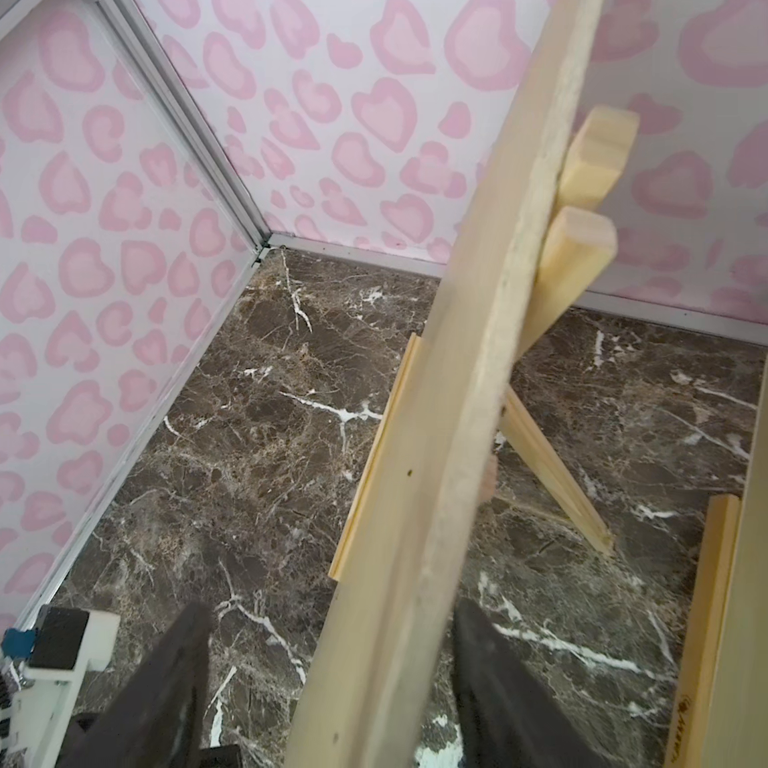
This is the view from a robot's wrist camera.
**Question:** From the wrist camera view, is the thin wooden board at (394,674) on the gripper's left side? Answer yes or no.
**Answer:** no

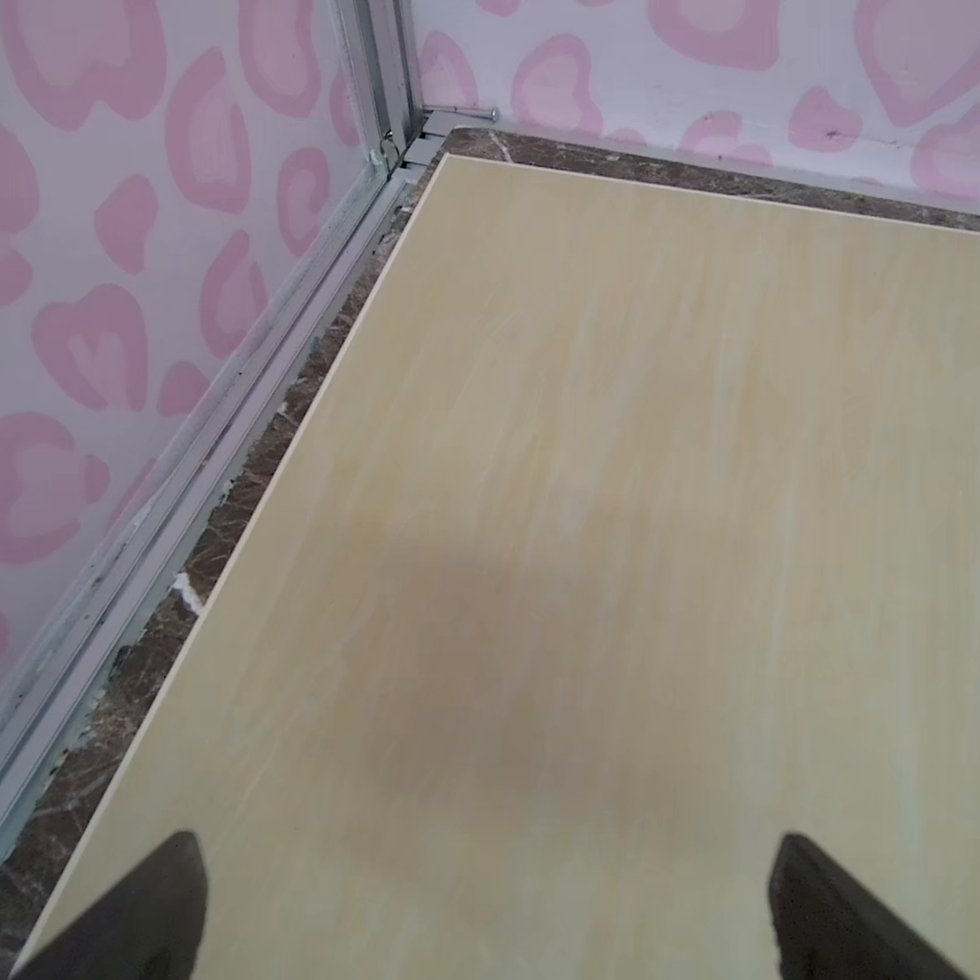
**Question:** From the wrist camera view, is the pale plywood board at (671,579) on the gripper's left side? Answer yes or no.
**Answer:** no

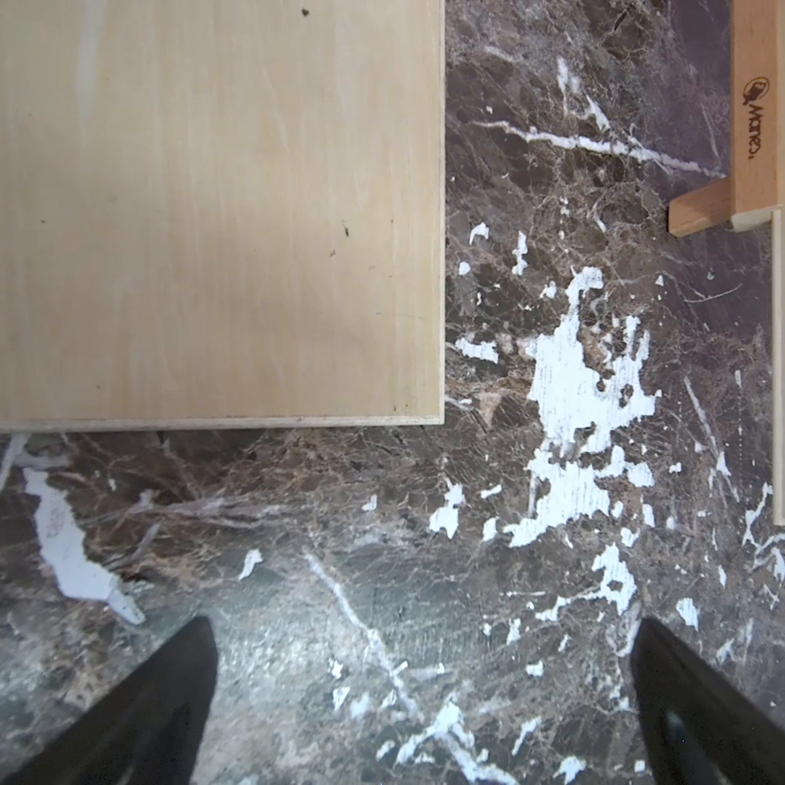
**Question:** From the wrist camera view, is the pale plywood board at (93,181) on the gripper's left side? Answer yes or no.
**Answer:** yes

